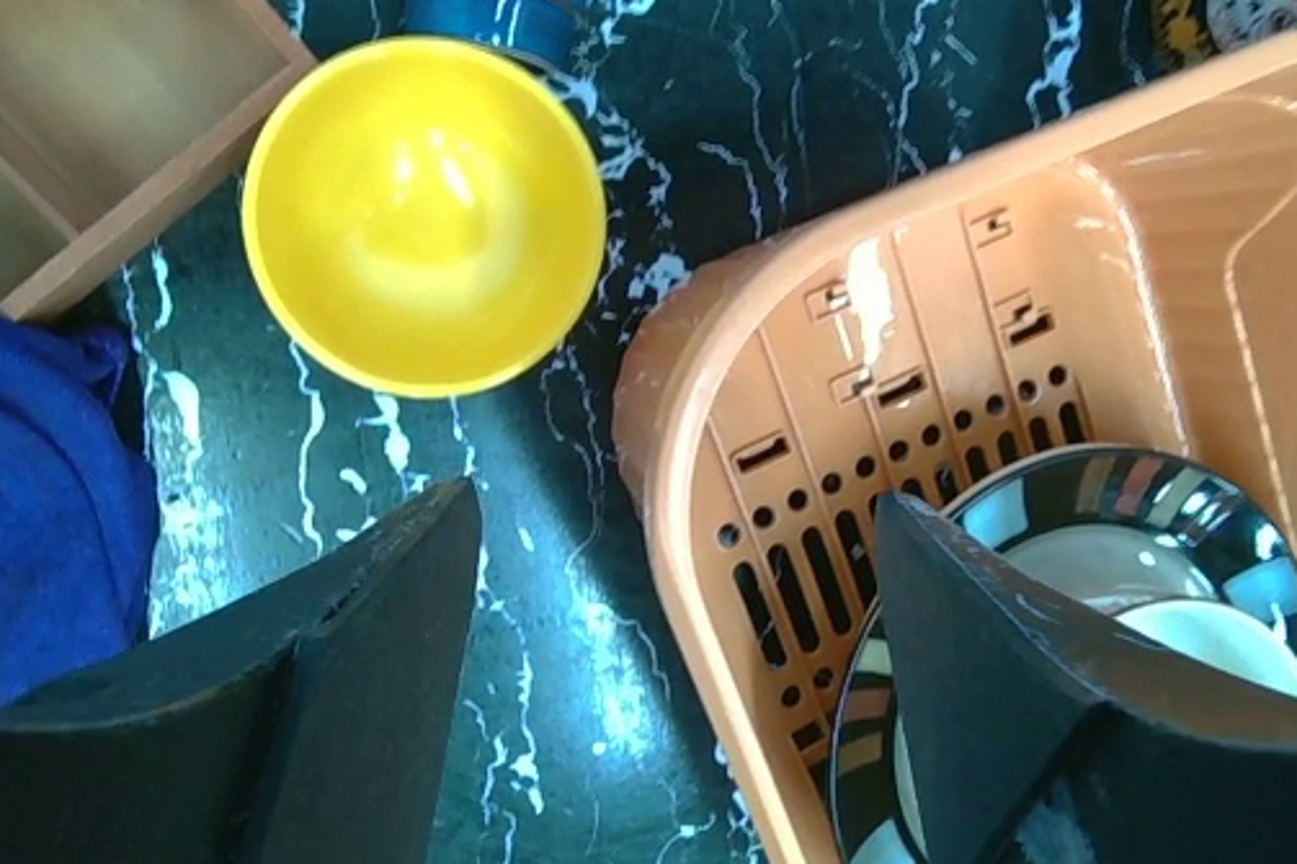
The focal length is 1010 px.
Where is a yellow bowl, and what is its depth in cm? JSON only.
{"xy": [424, 197], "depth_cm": 34.3}
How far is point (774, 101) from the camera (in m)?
0.40
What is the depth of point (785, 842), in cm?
25.3
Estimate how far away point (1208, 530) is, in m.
0.40
